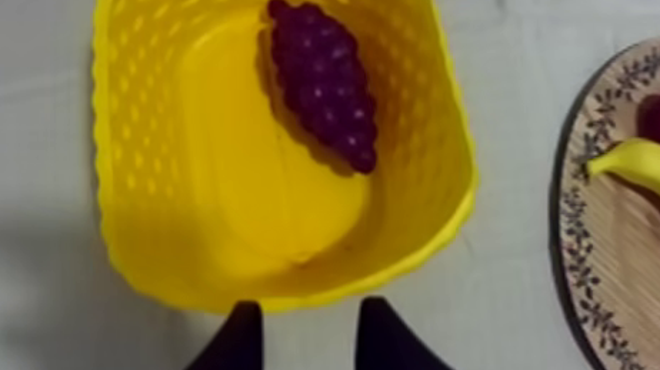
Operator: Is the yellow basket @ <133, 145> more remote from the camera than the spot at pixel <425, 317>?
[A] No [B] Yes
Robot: A
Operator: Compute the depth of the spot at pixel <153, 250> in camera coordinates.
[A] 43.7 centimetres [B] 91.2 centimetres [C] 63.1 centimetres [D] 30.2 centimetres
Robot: D
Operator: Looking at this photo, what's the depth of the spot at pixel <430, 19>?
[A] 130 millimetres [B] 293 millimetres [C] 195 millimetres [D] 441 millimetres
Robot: B
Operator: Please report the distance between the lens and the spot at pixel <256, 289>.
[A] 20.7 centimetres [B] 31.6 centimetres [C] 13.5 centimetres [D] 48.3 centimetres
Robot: B
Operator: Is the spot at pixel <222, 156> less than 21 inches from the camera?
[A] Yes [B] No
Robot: A
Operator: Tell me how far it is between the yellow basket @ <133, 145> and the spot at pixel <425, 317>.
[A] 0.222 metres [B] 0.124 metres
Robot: A
